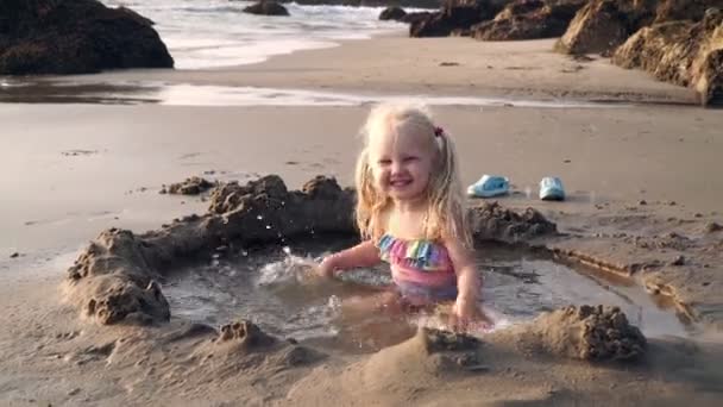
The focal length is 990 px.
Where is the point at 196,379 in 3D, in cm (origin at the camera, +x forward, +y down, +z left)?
(277, 49, 46)

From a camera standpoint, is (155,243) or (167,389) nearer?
(167,389)

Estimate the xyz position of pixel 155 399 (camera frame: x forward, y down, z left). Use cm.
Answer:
(267, 53, 56)

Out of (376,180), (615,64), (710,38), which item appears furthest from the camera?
(615,64)

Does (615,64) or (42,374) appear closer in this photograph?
(42,374)

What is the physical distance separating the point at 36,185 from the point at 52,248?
3.89 ft

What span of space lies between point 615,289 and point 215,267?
1.75 meters

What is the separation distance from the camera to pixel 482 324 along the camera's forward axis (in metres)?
3.64

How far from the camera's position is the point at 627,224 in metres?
4.95

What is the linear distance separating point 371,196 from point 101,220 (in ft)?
4.71

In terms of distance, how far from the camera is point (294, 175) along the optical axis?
5.95 meters

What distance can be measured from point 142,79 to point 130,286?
822 cm

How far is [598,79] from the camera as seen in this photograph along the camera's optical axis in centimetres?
1097

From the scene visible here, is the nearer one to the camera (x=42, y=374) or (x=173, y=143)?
(x=42, y=374)

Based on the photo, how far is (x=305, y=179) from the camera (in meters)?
5.87

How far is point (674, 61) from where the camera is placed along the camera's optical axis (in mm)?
10734

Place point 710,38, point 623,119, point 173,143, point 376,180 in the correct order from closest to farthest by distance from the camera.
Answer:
point 376,180 < point 173,143 < point 623,119 < point 710,38

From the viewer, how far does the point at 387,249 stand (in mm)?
4340

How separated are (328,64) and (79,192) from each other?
8.58 metres

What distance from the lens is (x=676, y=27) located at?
11.9 m

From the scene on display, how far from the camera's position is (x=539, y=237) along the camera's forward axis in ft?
15.7

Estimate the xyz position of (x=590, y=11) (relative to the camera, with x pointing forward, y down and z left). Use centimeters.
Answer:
(1517, -295, -352)

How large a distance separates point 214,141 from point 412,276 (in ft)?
9.96
